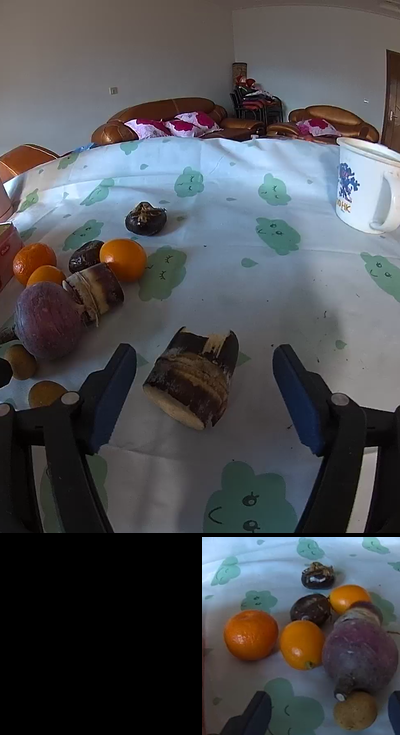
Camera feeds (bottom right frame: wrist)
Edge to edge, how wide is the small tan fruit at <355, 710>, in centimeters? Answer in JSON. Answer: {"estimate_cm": 2.7}
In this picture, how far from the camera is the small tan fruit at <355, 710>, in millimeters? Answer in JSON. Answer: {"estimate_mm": 128}
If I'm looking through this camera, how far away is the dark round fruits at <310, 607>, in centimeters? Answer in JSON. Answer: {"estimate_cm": 20.6}
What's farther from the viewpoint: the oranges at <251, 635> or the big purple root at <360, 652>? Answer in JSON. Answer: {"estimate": "oranges"}
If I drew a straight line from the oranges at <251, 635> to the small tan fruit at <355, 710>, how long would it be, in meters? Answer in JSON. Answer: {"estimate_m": 0.099}
